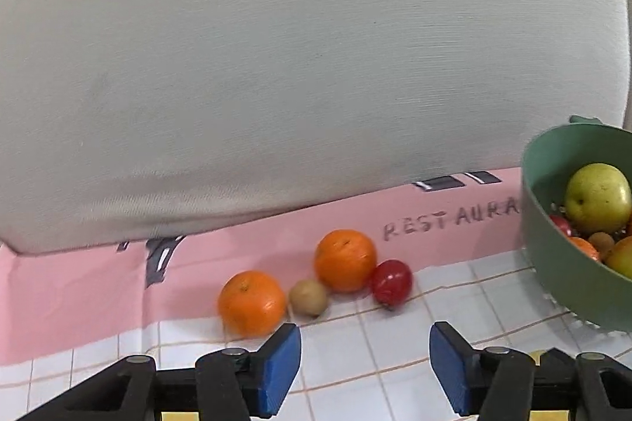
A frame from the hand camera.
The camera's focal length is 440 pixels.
(1) whats closer to the camera the small red cherry tomato located at (392, 280) or the round green perforated bowl
Solution: The round green perforated bowl.
(2) For my lab report, what is the width of the small brown round fruit located at (308, 296)?
Solution: Approx. 28 millimeters.
(3) For a two-finger grasp, how wide is the small red cherry tomato located at (392, 280)?
Solution: Approx. 30 millimeters.
(4) Checking: how far is the small brown round fruit located at (308, 296) from my camera right now?
Solution: Approx. 298 millimeters.
